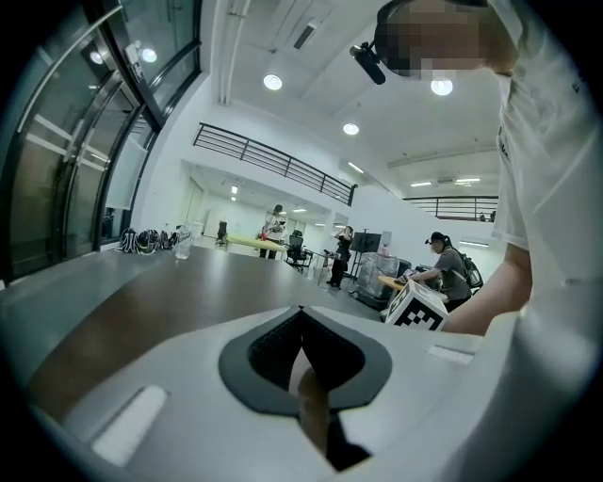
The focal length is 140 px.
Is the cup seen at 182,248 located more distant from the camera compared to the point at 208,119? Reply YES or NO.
NO
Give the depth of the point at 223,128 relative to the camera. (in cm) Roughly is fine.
roughly 338 centimeters
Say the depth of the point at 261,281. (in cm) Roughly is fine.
roughly 60 centimeters
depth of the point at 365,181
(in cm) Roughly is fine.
roughly 693 centimeters
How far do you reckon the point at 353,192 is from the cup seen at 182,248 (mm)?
roughly 6051 millimeters
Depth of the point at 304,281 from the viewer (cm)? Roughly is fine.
roughly 78 centimeters
